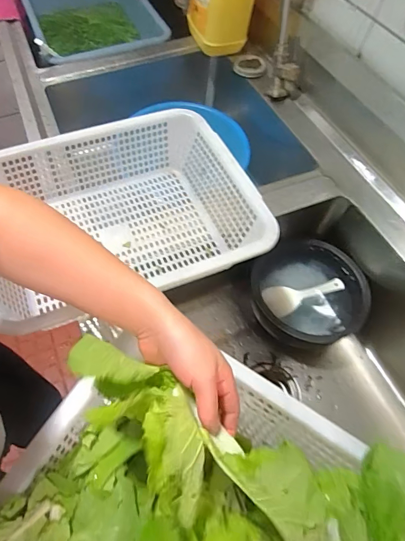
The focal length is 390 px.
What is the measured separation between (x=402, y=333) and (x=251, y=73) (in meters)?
0.707

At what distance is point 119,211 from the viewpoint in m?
0.743

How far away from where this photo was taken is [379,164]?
33.41 inches

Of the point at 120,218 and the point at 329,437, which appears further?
the point at 120,218

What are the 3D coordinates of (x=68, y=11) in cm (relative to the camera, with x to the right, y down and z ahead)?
(-48.5, -93.9, 126.3)

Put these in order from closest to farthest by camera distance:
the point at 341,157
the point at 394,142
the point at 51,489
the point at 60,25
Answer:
1. the point at 51,489
2. the point at 394,142
3. the point at 341,157
4. the point at 60,25

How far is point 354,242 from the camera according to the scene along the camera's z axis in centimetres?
90.4

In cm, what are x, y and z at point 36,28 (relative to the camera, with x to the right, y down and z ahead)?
(-52.7, -77.2, 110.0)

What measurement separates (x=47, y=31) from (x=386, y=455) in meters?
1.499

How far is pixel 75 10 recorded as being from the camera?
49.77 inches

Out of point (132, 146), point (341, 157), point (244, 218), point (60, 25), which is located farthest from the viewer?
point (60, 25)

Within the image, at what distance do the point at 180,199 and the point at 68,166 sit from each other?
230mm

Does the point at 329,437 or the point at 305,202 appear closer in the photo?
the point at 329,437

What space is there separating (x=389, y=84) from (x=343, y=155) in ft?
0.519

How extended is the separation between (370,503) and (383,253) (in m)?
0.565

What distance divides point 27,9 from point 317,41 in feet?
3.126

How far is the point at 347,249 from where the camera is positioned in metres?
0.922

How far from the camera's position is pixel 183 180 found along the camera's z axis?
793 millimetres

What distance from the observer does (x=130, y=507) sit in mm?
429

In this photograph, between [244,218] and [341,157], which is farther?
[341,157]

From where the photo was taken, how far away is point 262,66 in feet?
3.326

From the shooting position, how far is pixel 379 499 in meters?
0.422

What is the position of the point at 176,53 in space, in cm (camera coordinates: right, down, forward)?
(-8.0, -62.1, 104.9)
